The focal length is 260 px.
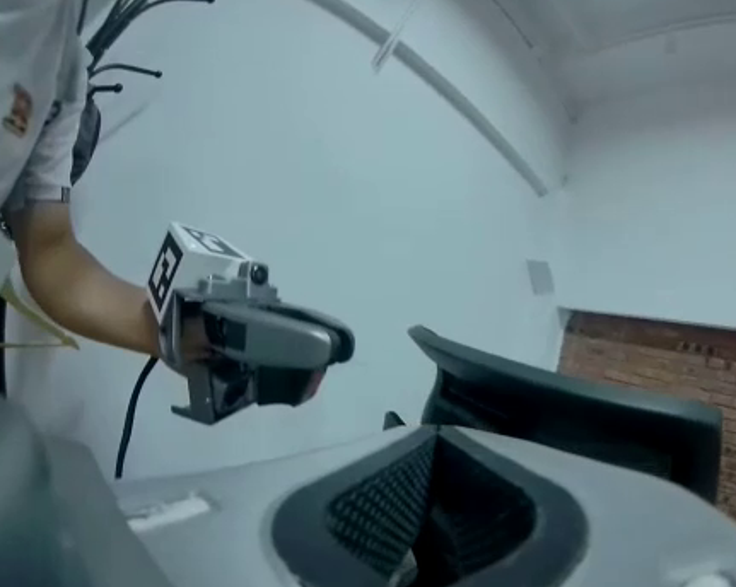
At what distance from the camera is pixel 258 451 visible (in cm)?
85.8

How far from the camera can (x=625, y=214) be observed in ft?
3.471

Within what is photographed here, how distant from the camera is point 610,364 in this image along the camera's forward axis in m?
1.073

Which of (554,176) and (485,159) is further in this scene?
(554,176)

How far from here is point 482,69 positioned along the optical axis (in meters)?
1.071

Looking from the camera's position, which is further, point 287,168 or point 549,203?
point 549,203

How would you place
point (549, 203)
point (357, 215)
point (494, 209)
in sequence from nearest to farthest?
point (357, 215), point (494, 209), point (549, 203)

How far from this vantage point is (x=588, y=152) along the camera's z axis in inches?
53.22

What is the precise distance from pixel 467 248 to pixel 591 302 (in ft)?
2.916

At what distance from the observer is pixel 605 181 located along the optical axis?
1.208 meters

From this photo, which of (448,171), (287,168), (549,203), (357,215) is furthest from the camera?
(549,203)

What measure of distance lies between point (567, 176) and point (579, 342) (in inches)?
50.39

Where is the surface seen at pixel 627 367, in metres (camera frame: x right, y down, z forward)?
(1.455, 0.449, 0.972)

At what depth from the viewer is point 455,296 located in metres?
1.207

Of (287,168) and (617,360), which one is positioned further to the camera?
(617,360)

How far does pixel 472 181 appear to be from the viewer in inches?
46.88

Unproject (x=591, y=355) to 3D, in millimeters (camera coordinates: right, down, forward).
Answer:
(1371, 408, 1197)

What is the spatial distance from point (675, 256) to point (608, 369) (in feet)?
2.586

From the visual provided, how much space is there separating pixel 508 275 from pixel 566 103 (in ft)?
5.626

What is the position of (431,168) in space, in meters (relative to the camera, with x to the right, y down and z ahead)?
(0.267, -0.579, 1.086)

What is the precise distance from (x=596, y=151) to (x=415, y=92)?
1.505 m

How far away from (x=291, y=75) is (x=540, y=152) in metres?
1.541

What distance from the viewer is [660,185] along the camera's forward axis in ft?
2.840
